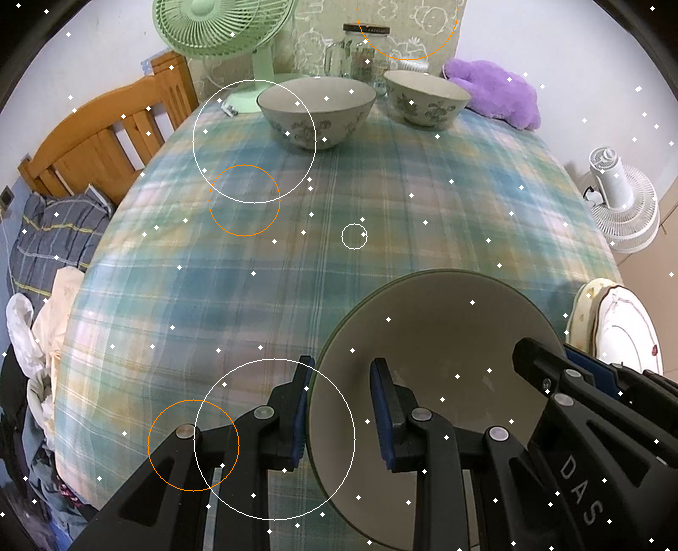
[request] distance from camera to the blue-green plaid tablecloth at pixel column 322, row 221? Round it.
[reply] 22 centimeters.
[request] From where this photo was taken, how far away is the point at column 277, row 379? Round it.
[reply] 16 centimeters.
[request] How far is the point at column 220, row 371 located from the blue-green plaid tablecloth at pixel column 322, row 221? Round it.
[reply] 15 centimeters.
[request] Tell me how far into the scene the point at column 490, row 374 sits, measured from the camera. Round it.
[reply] 12 centimeters.
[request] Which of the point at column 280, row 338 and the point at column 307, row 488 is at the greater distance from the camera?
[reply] The point at column 280, row 338.
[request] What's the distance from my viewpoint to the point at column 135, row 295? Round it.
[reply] 18 centimeters.
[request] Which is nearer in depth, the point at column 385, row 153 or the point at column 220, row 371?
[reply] The point at column 220, row 371.
